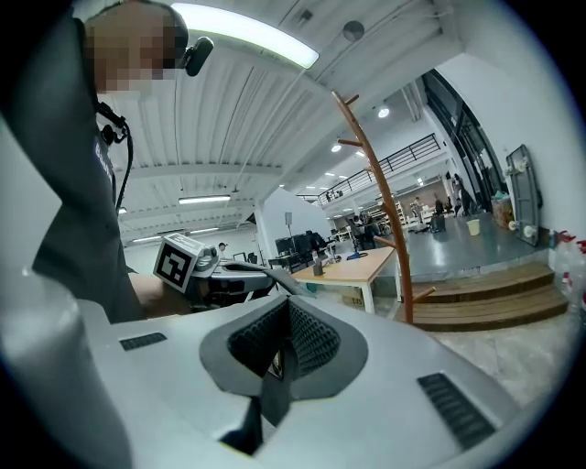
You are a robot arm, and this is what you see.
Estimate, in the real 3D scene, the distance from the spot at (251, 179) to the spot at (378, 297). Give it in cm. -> 359
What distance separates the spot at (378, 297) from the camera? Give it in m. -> 1.77
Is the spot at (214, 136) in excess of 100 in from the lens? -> No
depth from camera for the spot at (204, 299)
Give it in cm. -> 19
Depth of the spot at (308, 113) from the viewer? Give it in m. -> 1.70
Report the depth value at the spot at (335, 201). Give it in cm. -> 597
